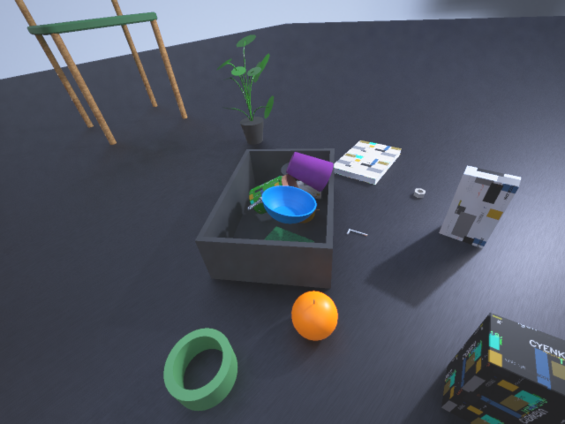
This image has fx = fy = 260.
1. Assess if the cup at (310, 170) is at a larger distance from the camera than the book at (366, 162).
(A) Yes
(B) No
(B)
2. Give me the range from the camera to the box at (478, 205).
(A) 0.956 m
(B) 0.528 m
(B)
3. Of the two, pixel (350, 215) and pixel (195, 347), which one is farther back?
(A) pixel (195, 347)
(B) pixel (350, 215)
(B)
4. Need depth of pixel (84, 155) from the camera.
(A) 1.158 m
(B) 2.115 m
(A)
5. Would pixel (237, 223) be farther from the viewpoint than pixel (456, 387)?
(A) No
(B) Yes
(B)
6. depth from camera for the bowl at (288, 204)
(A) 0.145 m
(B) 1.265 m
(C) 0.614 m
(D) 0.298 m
(C)
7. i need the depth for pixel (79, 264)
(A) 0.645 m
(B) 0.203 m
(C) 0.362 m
(A)
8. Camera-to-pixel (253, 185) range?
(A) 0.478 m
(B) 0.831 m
(B)
